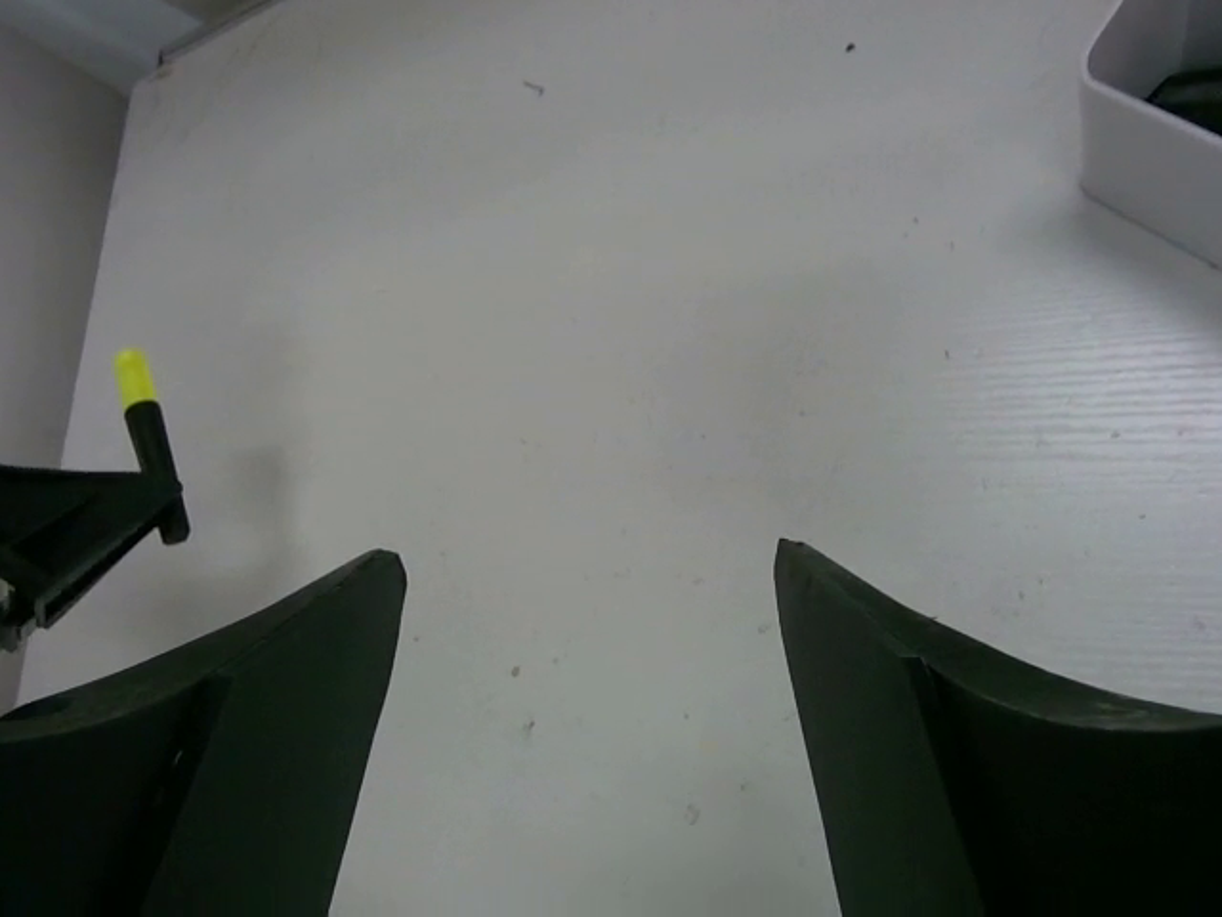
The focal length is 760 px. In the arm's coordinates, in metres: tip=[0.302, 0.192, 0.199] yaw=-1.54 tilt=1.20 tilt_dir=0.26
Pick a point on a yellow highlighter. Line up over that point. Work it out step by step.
Yellow highlighter: pixel (138, 392)
Where the gripper would land: (842, 611)
Gap right in the picture ≈ -0.313 m
Gap up in the picture ≈ 0.119 m
Picture right, in the arm's axes = (cos(yaw), sin(yaw)) = (cos(-1.54), sin(-1.54)) = (0.031, -1.000)
Picture up, in the arm's axes = (-sin(yaw), cos(yaw)) = (1.000, 0.031)
Move = gap right · picture right + gap up · picture up = -0.313 · (0.031, -1.000) + 0.119 · (1.000, 0.031) = (0.109, 0.317) m
Goal = tip + move = (0.302, 0.192) + (0.109, 0.317) = (0.411, 0.509) m
Distance to move = √(0.109² + 0.317²) = 0.335 m
Lined up before moving (within 0.02 m)? 0.335 ≥ 0.02, so no
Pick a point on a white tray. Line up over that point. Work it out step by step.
White tray: pixel (1142, 144)
Where the gripper would land: (842, 611)
Gap right in the picture ≈ 0.117 m
Gap up in the picture ≈ 0.126 m
Picture right, in the arm's axes = (cos(yaw), sin(yaw)) = (cos(-1.54), sin(-1.54)) = (0.031, -1.000)
Picture up, in the arm's axes = (-sin(yaw), cos(yaw)) = (1.000, 0.031)
Move = gap right · picture right + gap up · picture up = 0.117 · (0.031, -1.000) + 0.126 · (1.000, 0.031) = (0.130, -0.113) m
Goal = tip + move = (0.302, 0.192) + (0.130, -0.113) = (0.432, 0.079) m
Distance to move = √(0.130² + (-0.113)²) = 0.172 m
Lined up before moving (within 0.02 m)? 0.172 ≥ 0.02, so no
